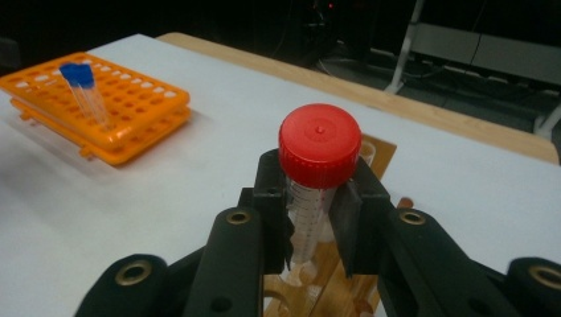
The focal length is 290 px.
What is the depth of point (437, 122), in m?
0.44
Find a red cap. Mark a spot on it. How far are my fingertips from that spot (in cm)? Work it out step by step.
Where the fingertips would meet: at (302, 174), depth ≈ 11.2 cm
Red cap: at (320, 130), depth ≈ 7.2 cm
Ahead = object depth − fingertip depth = 7.2 − 11.2 = -4.0 cm
Right of the fingertips ≈ 0.1 cm
Down from the fingertips ≈ -1.4 cm
Distance = √(ahead² + right² + down²) = √((-4.0)² + 0.1² + (-1.4)²) = 4.2 cm
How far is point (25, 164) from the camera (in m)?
0.33
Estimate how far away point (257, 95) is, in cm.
45.6
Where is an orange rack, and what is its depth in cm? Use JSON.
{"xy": [147, 103], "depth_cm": 34.9}
